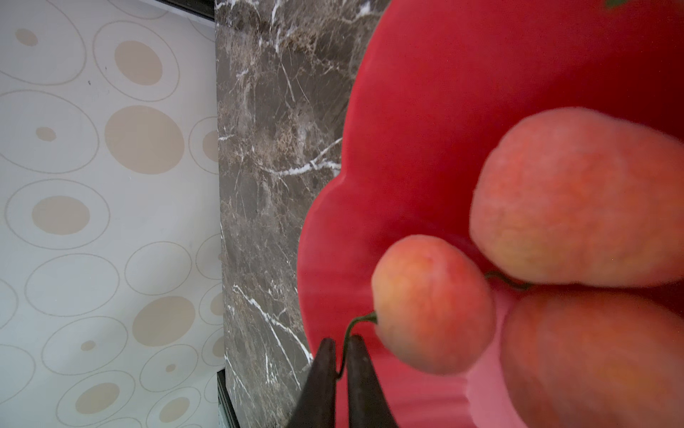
L/R of the green stem @ <374, 317> w.r.t. gripper = Right.
Camera frame vertical offset sign from the gripper's centerline for the green stem @ <374, 317> = Up.
